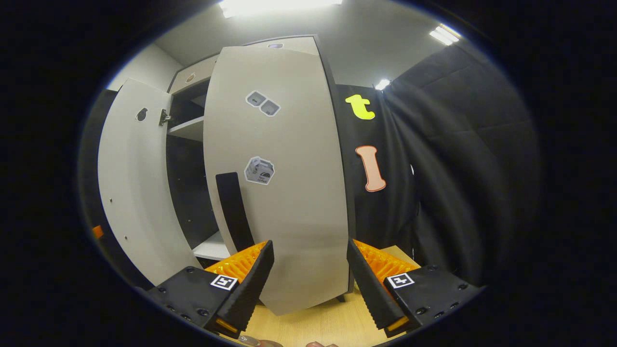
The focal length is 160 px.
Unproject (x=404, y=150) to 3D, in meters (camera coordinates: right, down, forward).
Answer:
(0.681, -0.215, 0.933)

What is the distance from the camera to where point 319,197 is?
0.980 feet

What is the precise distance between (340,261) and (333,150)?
0.297 meters

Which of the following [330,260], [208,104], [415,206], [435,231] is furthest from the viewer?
[415,206]

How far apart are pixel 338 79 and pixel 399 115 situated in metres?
0.648

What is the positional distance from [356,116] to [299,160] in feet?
2.942

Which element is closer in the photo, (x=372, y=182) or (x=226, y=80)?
(x=226, y=80)

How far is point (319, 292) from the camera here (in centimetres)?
32.0

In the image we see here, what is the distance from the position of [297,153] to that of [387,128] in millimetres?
1011

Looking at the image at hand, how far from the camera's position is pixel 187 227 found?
0.391 meters

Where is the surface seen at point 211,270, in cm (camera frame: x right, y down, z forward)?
(-7.0, 7.6, 7.4)

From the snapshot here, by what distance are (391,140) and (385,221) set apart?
64.8 cm

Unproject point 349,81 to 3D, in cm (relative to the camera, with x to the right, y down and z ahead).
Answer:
(37.2, -100.0, 112.8)

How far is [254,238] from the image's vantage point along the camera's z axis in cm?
28.5

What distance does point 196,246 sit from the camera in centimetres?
40.6

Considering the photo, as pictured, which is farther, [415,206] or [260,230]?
[415,206]

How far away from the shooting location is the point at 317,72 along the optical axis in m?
0.280

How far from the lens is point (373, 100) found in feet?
3.433

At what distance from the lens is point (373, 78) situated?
1.156 m

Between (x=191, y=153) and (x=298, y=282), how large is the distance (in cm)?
62.7

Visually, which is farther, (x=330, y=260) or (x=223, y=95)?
(x=330, y=260)

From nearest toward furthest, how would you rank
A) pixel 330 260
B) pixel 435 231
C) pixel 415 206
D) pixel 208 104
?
pixel 208 104 < pixel 330 260 < pixel 435 231 < pixel 415 206

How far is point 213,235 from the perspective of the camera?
0.524m
